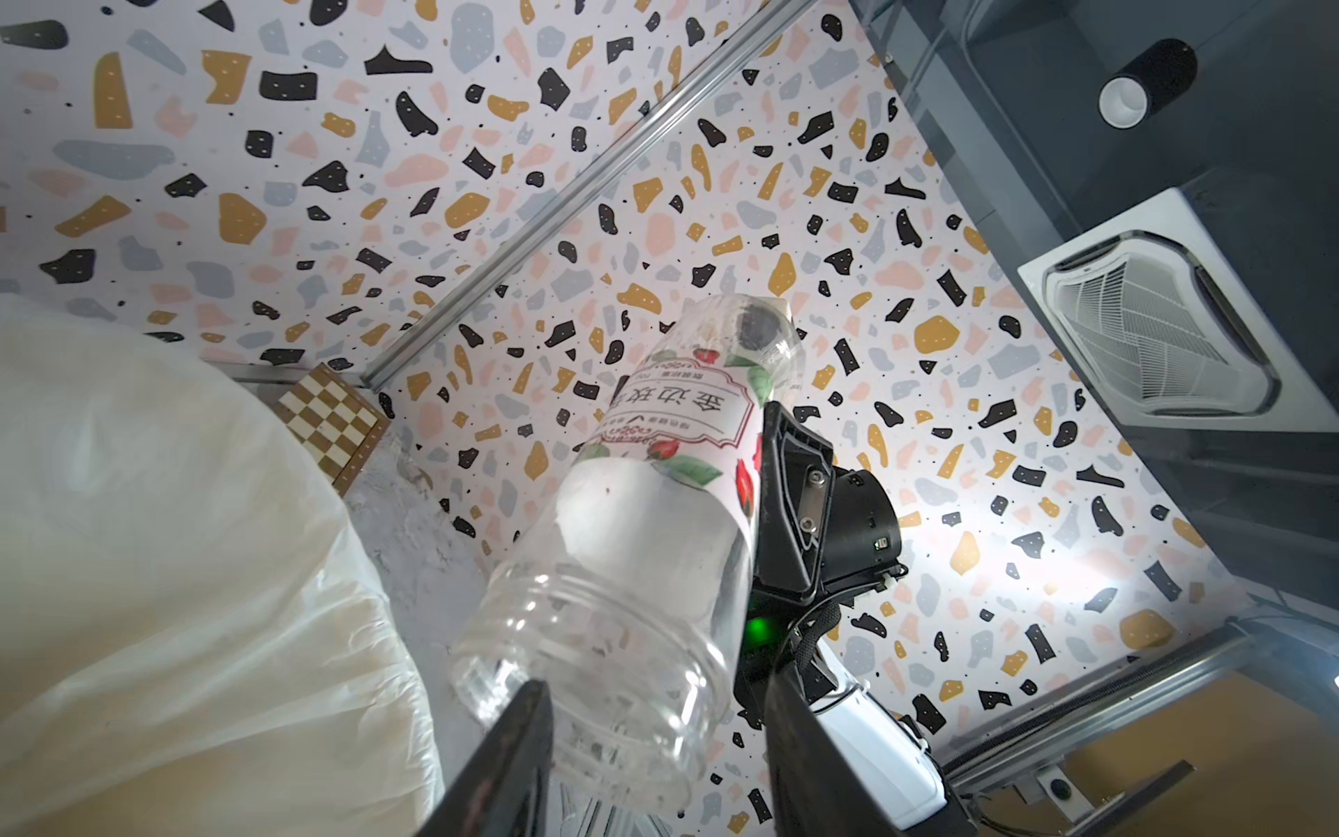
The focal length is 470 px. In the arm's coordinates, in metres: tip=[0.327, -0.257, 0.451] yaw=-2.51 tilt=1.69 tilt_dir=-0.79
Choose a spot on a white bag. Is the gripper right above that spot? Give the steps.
White bag: pixel (216, 702)
Going straight down, the gripper lands at: (577, 760)
Offset right in the image ≈ -0.053 m
Offset up in the image ≈ 0.098 m
Image right, in the arm's axes = (cos(yaw), sin(yaw)) = (cos(-2.51), sin(-2.51)) = (-0.807, -0.590)
Image up, in the arm's axes = (-sin(yaw), cos(yaw)) = (0.590, -0.807)
Move = offset right × image right + offset up × image up = -0.053 × (-0.807, -0.590) + 0.098 × (0.590, -0.807) = (0.101, -0.048) m
New position = tip + move = (0.327, -0.257) + (0.101, -0.048) = (0.428, -0.305) m
Distance to move = √(0.101² + (-0.048)²) = 0.112 m
Lined up (within 0.02 m)? 0.112 ≥ 0.02, so no
